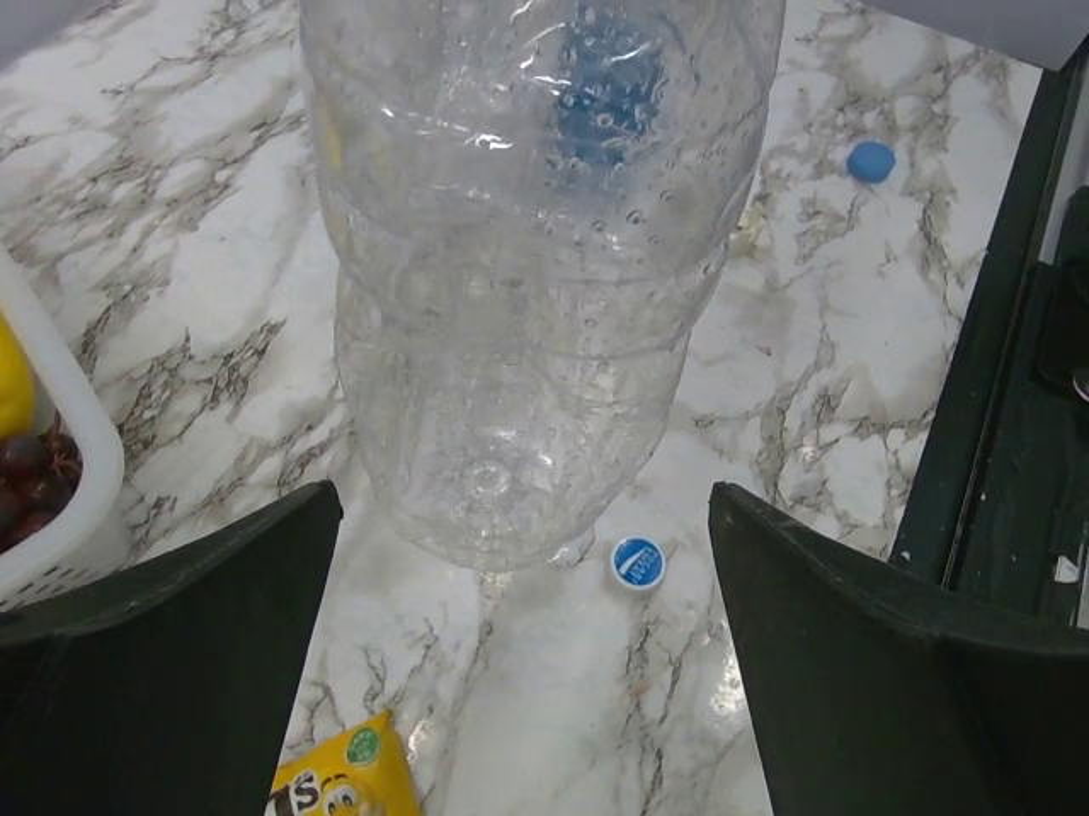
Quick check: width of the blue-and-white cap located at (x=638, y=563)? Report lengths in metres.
Approx. 0.028 m.
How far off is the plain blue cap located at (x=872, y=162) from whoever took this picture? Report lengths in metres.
Approx. 0.495 m.
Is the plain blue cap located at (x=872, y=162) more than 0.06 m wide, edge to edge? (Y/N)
N.
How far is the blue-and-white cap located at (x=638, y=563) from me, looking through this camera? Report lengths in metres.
Approx. 0.339 m.
